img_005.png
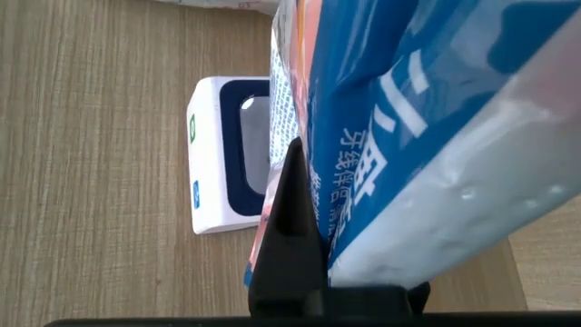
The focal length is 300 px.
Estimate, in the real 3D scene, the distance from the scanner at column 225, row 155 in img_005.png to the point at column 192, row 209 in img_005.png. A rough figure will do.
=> 6 cm
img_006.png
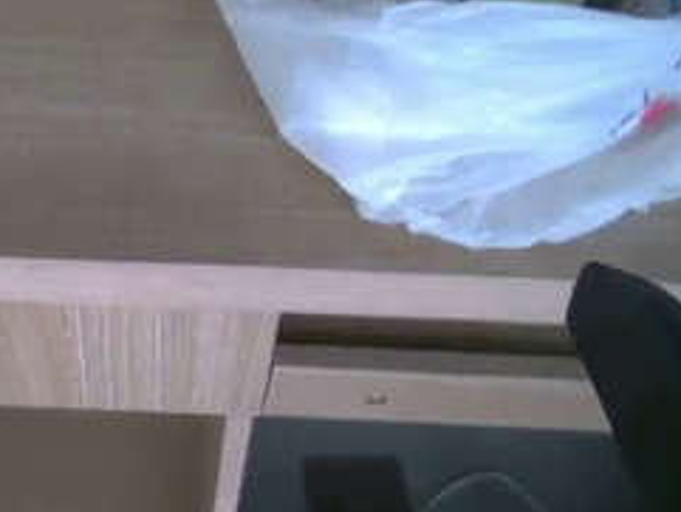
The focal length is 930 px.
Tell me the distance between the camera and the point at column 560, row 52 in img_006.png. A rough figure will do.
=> 35 cm
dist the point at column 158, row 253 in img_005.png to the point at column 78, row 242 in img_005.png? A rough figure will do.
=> 5 cm
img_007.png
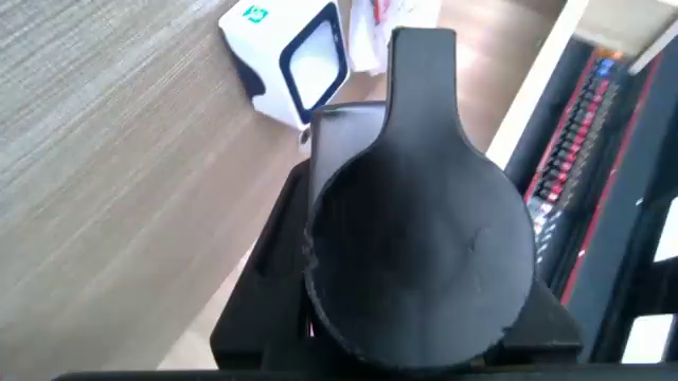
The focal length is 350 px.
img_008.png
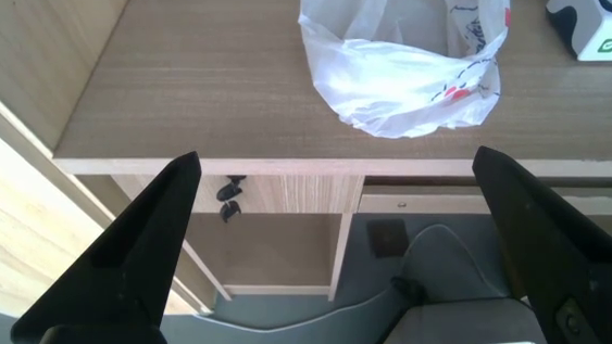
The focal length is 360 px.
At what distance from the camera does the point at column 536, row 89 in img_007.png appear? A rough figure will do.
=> 41 cm
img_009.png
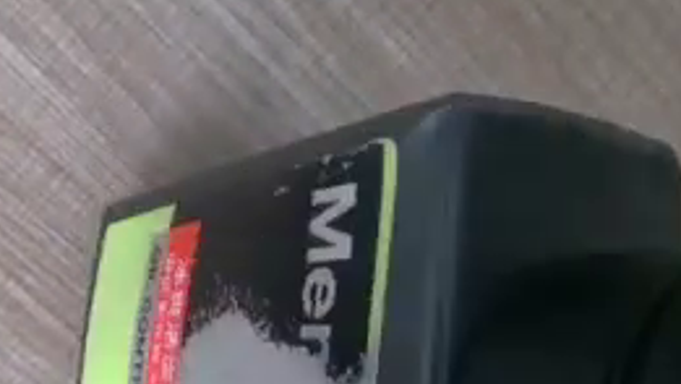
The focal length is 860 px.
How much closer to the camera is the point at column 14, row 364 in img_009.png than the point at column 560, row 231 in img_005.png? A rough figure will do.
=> 10 cm
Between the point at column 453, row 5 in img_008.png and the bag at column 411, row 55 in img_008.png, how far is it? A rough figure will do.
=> 20 cm
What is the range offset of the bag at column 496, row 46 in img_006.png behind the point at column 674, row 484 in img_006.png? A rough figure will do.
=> 23 cm
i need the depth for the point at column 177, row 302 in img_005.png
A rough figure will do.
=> 20 cm
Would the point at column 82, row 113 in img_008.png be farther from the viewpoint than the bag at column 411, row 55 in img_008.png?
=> Yes
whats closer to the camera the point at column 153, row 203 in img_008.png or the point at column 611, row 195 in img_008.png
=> The point at column 153, row 203 in img_008.png
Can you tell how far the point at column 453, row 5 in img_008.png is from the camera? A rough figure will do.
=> 45 cm
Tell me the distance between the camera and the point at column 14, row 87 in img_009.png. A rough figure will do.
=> 18 cm
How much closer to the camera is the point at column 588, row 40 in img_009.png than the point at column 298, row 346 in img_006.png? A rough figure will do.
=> 24 cm
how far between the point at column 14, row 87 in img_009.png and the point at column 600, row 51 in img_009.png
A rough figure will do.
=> 14 cm
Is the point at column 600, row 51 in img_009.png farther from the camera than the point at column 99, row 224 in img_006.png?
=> No
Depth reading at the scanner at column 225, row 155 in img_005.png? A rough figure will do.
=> 18 cm
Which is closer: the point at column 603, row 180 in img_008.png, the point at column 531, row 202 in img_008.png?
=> The point at column 531, row 202 in img_008.png
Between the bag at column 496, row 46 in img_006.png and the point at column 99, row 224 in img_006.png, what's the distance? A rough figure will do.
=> 16 cm
